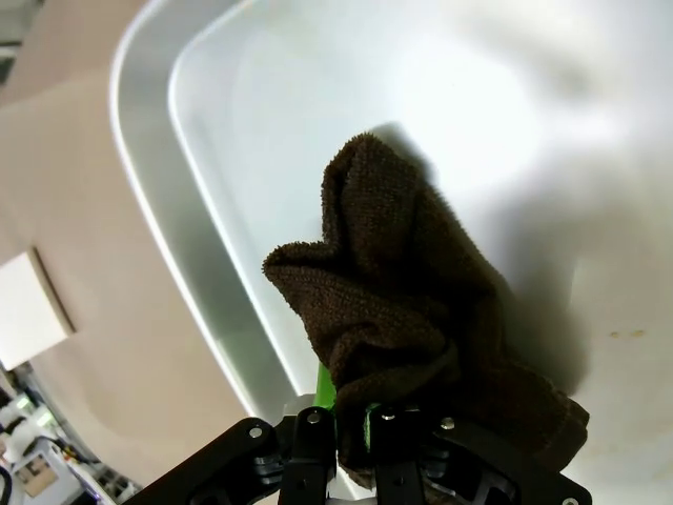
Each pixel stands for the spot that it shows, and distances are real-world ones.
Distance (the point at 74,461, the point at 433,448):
250cm
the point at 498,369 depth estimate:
12cm
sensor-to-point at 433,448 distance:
9cm
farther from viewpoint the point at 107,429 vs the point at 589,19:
The point at 107,429
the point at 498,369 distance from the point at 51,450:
275cm
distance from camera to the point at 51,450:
173cm
